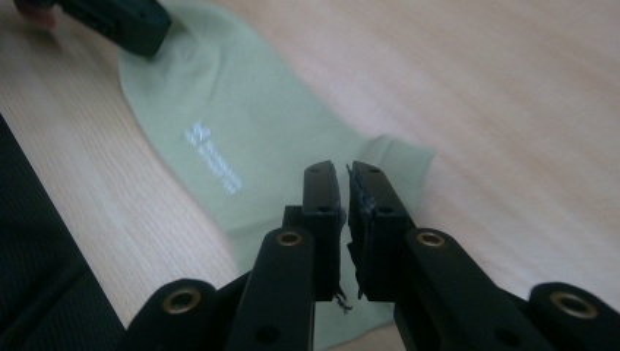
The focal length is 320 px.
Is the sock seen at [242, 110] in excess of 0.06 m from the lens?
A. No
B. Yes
B
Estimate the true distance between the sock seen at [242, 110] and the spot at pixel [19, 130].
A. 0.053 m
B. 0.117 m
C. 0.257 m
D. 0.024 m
B
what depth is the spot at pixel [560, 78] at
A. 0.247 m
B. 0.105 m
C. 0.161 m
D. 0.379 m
C
